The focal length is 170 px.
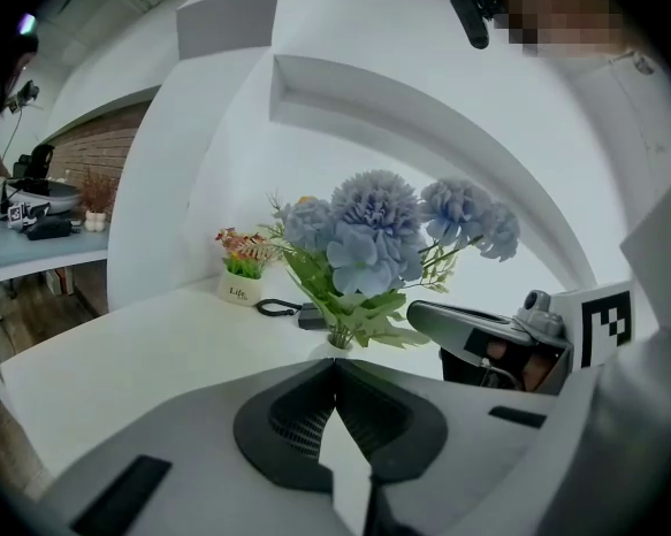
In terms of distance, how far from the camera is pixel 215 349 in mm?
253

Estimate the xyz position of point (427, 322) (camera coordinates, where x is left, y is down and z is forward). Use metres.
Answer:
(-0.078, 0.046, 0.133)

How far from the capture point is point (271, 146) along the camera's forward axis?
1.598ft

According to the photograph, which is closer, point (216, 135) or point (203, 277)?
point (216, 135)

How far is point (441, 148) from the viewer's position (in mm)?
491

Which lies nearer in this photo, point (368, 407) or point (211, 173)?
point (368, 407)

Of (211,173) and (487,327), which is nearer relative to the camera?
(487,327)

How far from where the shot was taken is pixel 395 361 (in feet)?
1.385

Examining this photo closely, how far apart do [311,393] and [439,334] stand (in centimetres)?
10.7

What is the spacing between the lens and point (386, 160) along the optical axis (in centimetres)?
49.8

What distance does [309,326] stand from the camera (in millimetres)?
431

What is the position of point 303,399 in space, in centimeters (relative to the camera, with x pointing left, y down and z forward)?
(1.6, 6.4, 7.1)

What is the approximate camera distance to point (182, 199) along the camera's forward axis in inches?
12.72

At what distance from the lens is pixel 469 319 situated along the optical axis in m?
0.107

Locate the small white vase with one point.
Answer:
(337, 339)

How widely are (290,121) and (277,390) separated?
0.696 meters

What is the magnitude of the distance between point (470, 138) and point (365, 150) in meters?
0.346

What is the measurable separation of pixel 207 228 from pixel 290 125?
1.380 ft
